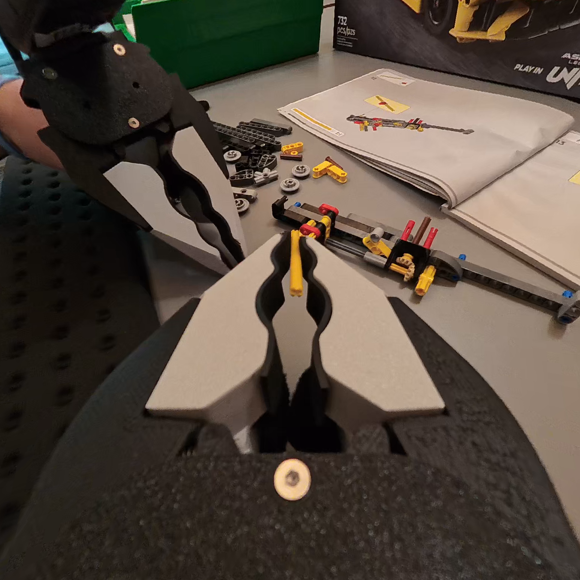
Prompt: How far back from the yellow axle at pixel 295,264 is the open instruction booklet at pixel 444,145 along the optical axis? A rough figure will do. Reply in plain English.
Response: 155 mm.

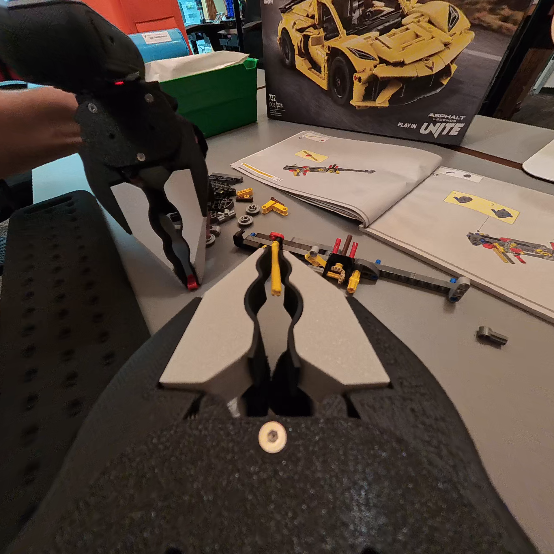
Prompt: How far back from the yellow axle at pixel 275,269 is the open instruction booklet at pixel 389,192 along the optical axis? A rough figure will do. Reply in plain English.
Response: 155 mm.

